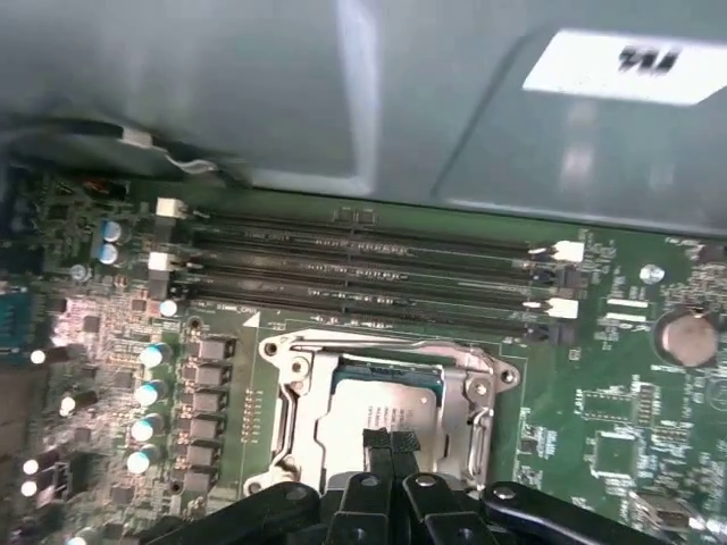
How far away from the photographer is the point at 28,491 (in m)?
0.170

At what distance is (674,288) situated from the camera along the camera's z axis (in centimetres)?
17.8

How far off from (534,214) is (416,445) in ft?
0.324

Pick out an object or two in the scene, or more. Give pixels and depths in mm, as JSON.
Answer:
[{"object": "metal-framed socket", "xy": [297, 391], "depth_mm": 178}, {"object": "cpu", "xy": [379, 411], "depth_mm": 171}, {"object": "motherboard", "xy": [602, 432], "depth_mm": 177}, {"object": "round coin battery", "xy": [685, 337], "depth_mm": 171}]

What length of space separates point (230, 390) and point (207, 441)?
0.022 metres

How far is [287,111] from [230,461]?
13.9cm

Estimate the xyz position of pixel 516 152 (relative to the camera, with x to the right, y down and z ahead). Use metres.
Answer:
(0.039, -0.032, 0.114)

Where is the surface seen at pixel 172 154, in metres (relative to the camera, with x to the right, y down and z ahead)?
(-0.068, -0.044, 0.158)

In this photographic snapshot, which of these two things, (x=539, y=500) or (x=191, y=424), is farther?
(x=191, y=424)

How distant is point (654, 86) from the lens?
0.242 feet

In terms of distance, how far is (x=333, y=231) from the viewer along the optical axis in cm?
18.1

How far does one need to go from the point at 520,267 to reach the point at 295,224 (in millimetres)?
91

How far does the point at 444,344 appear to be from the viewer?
6.99 inches

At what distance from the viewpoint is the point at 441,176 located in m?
0.142

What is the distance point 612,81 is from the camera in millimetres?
74

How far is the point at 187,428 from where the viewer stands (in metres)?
0.181

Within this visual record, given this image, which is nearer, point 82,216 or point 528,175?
point 528,175

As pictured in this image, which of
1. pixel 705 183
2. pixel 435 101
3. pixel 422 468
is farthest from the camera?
pixel 422 468
